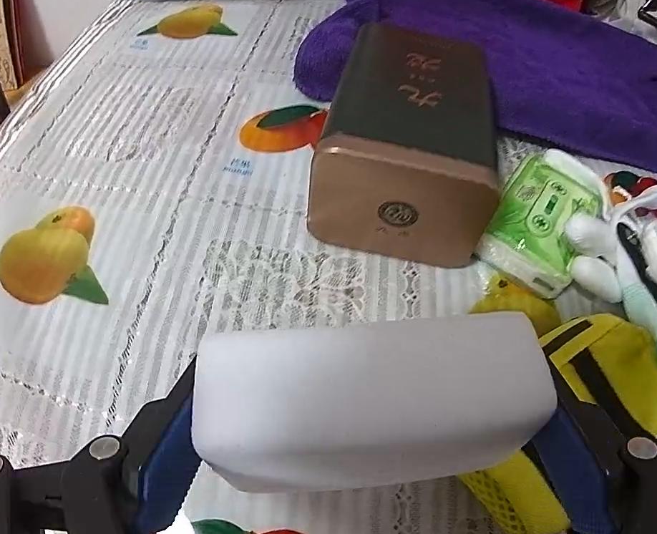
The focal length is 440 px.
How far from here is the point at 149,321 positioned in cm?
18.9

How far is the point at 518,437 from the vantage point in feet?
0.296

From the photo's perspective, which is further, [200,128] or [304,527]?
[200,128]

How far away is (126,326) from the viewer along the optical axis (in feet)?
0.613

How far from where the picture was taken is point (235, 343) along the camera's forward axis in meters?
0.096

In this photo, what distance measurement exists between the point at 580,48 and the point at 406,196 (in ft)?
1.176

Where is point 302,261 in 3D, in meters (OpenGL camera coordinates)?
(-0.013, 0.003, -0.214)

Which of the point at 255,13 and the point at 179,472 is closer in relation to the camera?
the point at 179,472

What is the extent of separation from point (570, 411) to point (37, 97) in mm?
379

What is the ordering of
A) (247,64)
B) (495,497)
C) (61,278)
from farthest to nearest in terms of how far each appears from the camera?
(247,64) > (61,278) > (495,497)

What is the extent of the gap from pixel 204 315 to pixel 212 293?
0.012 m

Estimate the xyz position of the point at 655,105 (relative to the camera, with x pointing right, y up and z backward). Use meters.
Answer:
(0.316, 0.155, -0.320)

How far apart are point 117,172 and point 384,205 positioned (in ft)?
0.525

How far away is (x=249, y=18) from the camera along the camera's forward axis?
336 millimetres

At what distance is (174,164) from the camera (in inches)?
9.51

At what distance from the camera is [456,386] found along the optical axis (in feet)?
0.293

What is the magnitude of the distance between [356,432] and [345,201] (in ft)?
0.407

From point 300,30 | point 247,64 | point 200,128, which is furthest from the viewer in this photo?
point 300,30

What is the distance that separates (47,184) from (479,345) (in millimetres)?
255

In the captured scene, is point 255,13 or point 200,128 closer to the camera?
point 200,128

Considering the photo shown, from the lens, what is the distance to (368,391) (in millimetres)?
89

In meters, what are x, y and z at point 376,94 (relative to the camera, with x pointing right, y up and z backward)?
(0.021, 0.079, -0.190)

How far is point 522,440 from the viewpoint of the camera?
0.093 m
